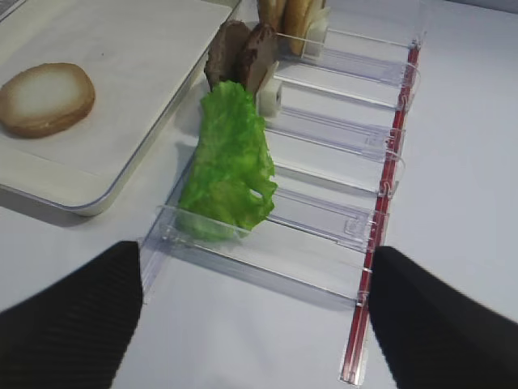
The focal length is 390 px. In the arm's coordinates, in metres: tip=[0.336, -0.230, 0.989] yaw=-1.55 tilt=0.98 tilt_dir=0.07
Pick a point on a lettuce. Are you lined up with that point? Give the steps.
Lettuce: at (229, 190)
Going straight down, the gripper lands at: (275, 371)
Gap right in the image ≈ -0.033 m
Gap up in the image ≈ 0.120 m
Image right, in the arm's axes = (cos(yaw), sin(yaw)) = (cos(-1.55), sin(-1.55)) = (0.021, -1.000)
Image up, in the arm's axes = (-sin(yaw), cos(yaw)) = (1.000, 0.021)
Move = gap right × image right + gap up × image up = -0.033 × (0.021, -1.000) + 0.120 × (1.000, 0.021) = (0.119, 0.036) m
Goal = tip + move = (0.336, -0.230) + (0.119, 0.036) = (0.455, -0.194) m
Distance to move = √(0.119² + 0.036²) = 0.124 m
Lined up (within 0.02 m)? 0.124 ≥ 0.02, so no
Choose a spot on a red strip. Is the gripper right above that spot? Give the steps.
Red strip: at (360, 319)
Going straight down, the gripper lands at: (275, 371)
Gap right in the image ≈ 0.065 m
Gap up in the image ≈ 0.036 m
Image right, in the arm's axes = (cos(yaw), sin(yaw)) = (cos(-1.55), sin(-1.55)) = (0.021, -1.000)
Image up, in the arm's axes = (-sin(yaw), cos(yaw)) = (1.000, 0.021)
Move = gap right × image right + gap up × image up = 0.065 × (0.021, -1.000) + 0.036 × (1.000, 0.021) = (0.037, -0.064) m
Goal = tip + move = (0.336, -0.230) + (0.037, -0.064) = (0.373, -0.294) m
Distance to move = √(0.037² + (-0.064)²) = 0.074 m
Lined up (within 0.02 m)? 0.074 ≥ 0.02, so no
